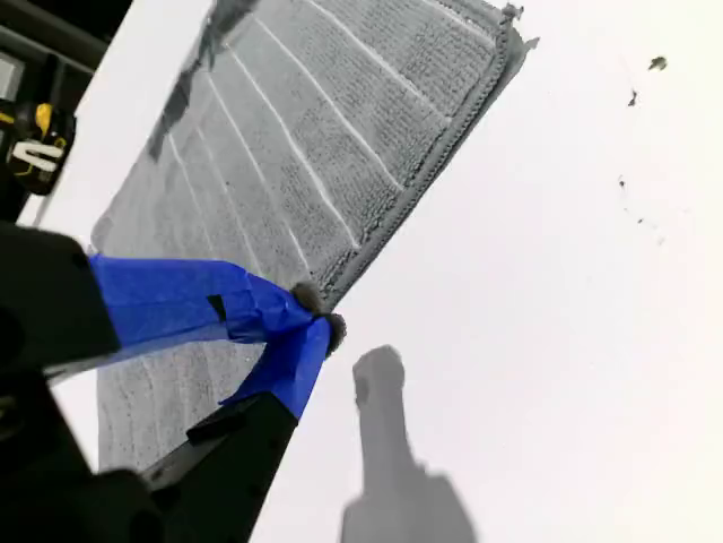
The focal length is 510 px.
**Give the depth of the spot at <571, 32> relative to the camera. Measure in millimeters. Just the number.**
130

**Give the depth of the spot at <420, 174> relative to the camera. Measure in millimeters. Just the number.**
157

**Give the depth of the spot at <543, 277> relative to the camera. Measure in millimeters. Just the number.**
118

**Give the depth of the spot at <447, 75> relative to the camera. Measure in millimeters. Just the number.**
160

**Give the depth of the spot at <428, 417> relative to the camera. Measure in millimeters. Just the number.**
133

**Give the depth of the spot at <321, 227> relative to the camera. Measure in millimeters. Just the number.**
187

